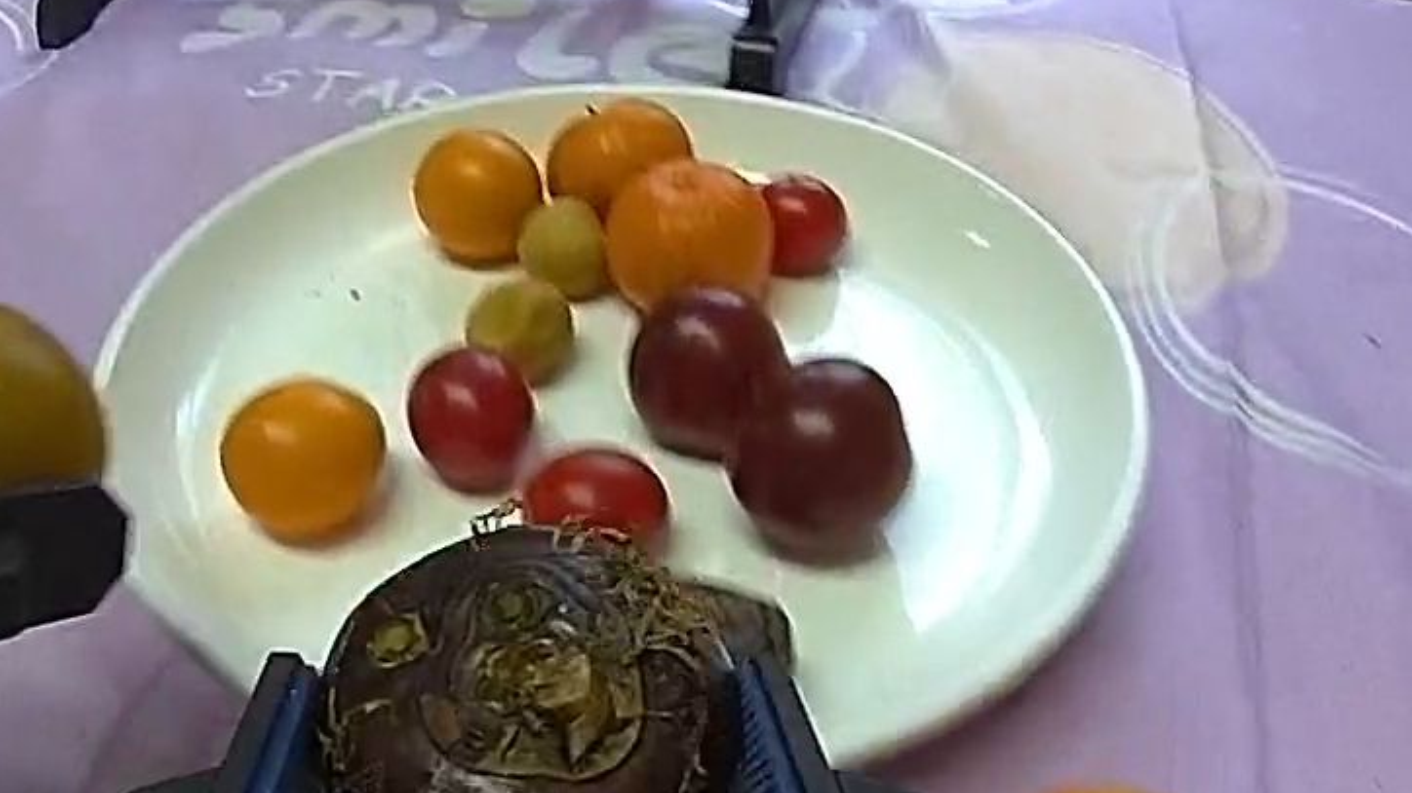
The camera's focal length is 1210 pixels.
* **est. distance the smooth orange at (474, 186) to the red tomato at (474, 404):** 4 in.
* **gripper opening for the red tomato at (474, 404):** 1 in.
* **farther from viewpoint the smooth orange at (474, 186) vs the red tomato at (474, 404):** The smooth orange.
